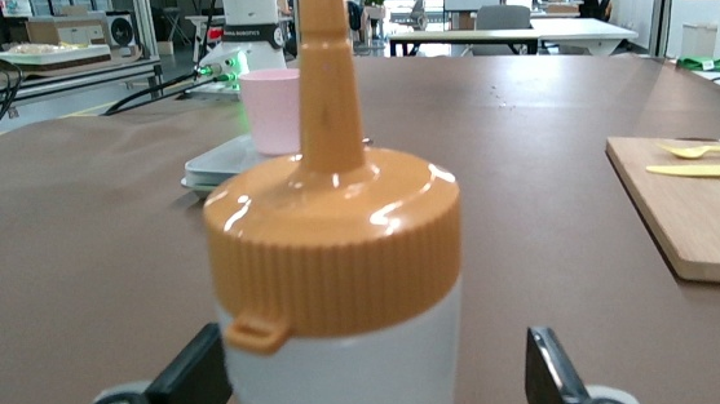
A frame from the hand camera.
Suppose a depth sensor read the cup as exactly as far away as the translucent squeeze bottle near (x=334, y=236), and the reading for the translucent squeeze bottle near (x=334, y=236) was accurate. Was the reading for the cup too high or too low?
too low
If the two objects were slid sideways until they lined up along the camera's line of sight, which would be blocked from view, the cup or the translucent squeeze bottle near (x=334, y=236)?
the cup
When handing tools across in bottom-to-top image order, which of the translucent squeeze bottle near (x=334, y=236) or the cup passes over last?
the cup
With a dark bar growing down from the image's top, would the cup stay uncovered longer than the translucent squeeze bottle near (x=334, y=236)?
no
